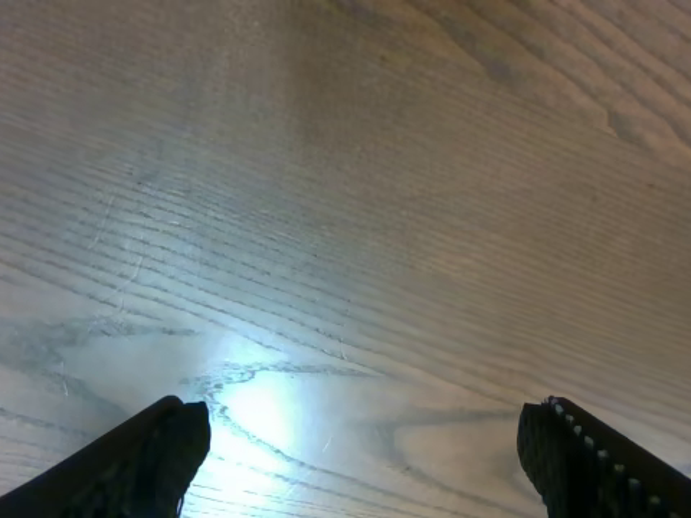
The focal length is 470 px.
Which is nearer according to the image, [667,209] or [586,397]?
[667,209]

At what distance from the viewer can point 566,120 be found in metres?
0.256

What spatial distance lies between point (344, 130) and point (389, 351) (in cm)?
13.1

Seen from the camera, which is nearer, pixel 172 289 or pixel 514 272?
pixel 172 289

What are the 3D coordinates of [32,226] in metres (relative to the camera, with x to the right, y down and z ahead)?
(-0.153, -0.016, 0.234)

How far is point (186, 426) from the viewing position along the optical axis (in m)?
0.086

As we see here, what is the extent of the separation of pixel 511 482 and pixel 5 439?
315 millimetres

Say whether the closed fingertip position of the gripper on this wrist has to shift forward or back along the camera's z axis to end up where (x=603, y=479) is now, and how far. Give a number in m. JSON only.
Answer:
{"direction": "back", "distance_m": 0.028}

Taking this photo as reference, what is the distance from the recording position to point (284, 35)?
0.225 metres

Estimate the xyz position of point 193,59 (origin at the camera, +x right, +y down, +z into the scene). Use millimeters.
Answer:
(-71, -94, 223)

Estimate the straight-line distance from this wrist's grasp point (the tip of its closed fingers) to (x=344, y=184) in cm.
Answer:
17.1

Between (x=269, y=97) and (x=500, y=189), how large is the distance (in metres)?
0.135

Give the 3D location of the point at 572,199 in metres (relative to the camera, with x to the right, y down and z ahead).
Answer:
(0.134, -0.035, 0.270)

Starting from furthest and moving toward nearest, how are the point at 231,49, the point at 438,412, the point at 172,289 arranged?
the point at 438,412, the point at 172,289, the point at 231,49

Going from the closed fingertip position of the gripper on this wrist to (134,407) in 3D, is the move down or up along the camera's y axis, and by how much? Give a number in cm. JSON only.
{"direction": "down", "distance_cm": 5.0}

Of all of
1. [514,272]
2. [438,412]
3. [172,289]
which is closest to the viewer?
[172,289]

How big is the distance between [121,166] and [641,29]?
0.283 meters

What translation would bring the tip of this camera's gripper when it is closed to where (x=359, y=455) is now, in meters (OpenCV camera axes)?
(0.006, 0.092, 0.203)

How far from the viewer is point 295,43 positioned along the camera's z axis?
22.7cm

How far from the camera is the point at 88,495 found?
0.062 m

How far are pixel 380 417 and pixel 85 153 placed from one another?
21.9cm

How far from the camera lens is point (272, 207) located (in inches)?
9.73

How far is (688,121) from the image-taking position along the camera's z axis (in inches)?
10.49

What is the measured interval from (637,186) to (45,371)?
35.2cm

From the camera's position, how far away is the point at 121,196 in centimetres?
23.5

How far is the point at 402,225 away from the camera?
26.0 cm

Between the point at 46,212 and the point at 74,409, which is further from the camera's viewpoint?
the point at 74,409
